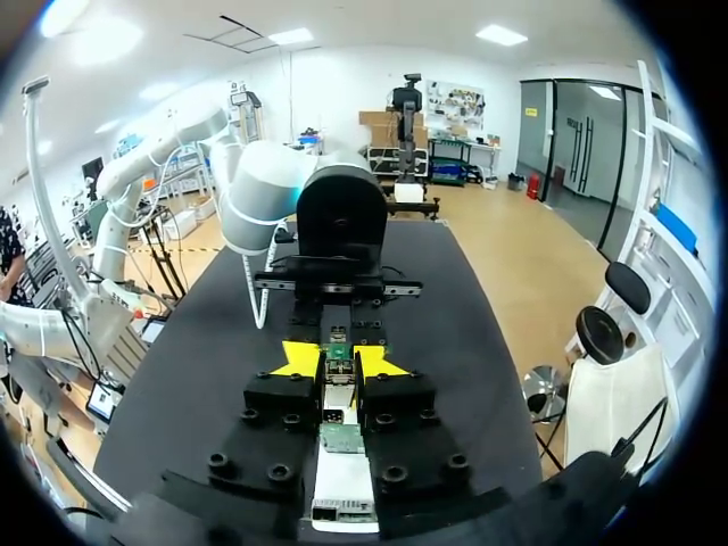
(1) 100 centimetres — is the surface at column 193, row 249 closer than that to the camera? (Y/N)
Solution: N
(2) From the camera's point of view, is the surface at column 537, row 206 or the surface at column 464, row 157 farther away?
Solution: the surface at column 464, row 157
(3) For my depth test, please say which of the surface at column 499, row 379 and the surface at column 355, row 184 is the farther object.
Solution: the surface at column 499, row 379
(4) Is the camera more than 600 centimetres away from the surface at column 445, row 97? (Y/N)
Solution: N
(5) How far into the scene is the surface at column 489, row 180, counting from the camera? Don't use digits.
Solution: three hundred forty-four centimetres
